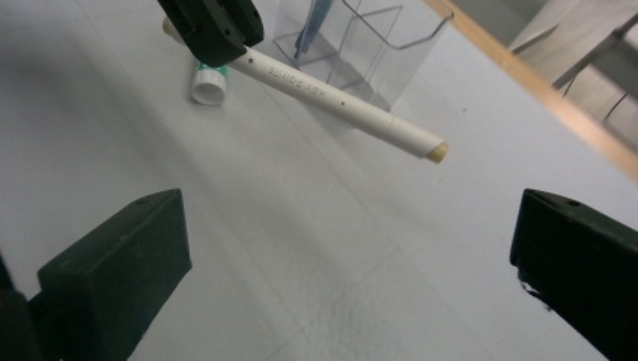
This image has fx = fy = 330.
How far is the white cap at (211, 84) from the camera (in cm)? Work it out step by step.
Real size ≈ 2.5 cm
Opposite edges: (191, 81), (225, 87)
Apparent size = √((225 − 191)² + (87 − 81)²) = 35 px
Distance from the camera = focal length × real size / apparent size = 330 × 2.5 / 35 = 23.6 cm
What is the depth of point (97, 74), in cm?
24.7
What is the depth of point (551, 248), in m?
0.078
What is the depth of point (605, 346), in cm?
6.7
